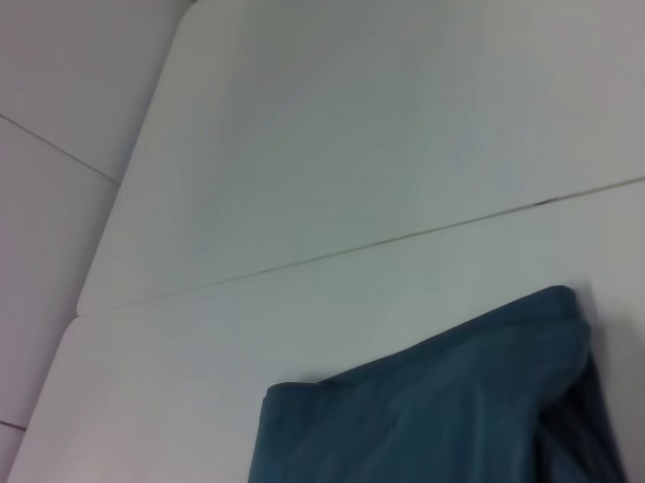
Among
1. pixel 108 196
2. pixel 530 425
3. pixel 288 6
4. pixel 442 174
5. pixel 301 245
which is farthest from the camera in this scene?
pixel 108 196

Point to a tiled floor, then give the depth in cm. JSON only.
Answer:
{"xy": [44, 202], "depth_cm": 95.4}

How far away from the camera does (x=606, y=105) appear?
431 mm

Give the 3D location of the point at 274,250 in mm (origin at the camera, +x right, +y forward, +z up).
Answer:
(-48, 631, -9)

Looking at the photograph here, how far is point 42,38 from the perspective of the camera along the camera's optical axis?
0.990 meters

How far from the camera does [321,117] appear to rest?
0.688m

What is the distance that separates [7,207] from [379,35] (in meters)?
0.579

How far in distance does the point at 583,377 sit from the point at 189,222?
1.797 ft

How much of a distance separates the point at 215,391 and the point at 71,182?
540 mm

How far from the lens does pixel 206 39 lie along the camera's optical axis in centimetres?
105.5

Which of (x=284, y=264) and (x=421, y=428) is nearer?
(x=421, y=428)

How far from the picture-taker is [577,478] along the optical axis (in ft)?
1.036

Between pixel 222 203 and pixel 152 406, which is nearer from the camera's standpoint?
pixel 152 406

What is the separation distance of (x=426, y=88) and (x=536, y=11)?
0.359 feet

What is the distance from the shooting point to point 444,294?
0.452 meters

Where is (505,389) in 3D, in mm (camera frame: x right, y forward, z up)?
(103, 359, -84)

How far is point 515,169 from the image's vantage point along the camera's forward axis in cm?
46.1

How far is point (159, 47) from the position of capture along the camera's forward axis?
1144 mm
